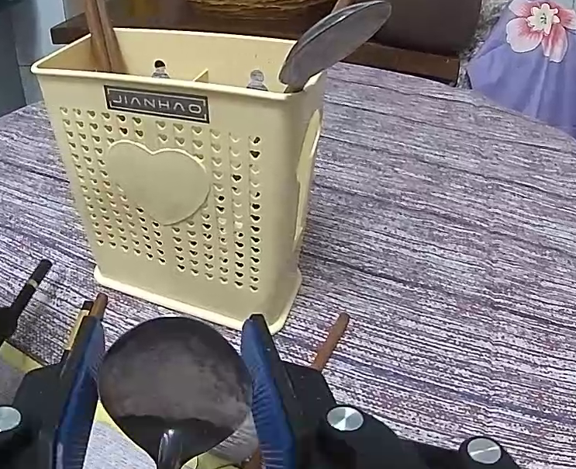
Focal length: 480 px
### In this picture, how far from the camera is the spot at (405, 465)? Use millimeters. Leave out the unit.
70

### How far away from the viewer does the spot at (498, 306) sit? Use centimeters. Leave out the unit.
30.9

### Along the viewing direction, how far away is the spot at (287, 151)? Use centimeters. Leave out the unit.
20.0

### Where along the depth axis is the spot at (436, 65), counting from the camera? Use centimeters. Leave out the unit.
73.2

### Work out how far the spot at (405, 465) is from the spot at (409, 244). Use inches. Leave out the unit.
11.6

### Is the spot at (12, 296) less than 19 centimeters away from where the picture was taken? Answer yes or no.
No.

